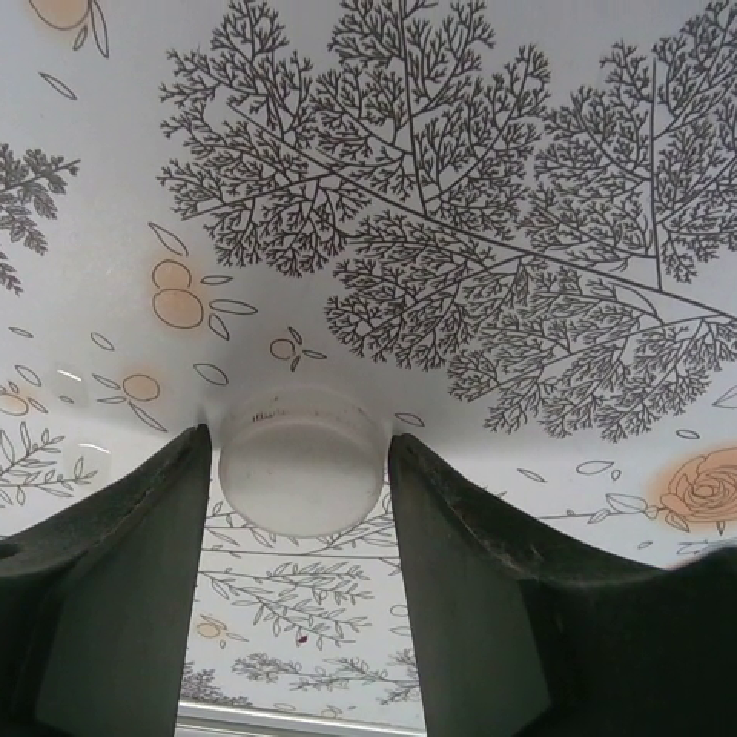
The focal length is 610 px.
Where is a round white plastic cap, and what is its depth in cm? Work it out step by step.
Position in the image: (304, 452)
Opposite edges: (220, 462), (383, 462)
Size in pixels = 383 − 220 = 163 px
Real size ≈ 3.9 cm
Distance = focal length × real size ÷ size in pixels = 610 × 3.9 ÷ 163 = 14.6 cm
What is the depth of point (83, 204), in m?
0.119
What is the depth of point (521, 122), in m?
0.107
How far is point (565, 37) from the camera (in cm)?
10.0
